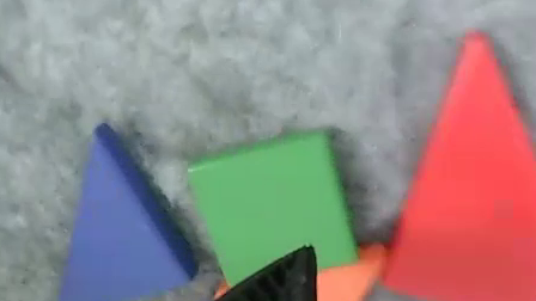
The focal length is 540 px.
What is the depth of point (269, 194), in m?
0.139
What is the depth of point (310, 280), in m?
0.118
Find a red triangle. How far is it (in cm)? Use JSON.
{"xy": [477, 204], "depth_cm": 14.2}
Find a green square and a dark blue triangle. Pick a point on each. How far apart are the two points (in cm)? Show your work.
Green square: pixel (272, 202), depth: about 14.0 cm
Dark blue triangle: pixel (120, 233), depth: about 14.9 cm
Gap across the image: about 4.3 cm
Depth gap = 14.9 - 14.0 = 0.9 cm
Total distance = sqrt(gap across the image^2 + depth gap^2) = sqrt(4.3^2 + 0.9^2) = 4.4 cm
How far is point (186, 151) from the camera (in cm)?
14.5
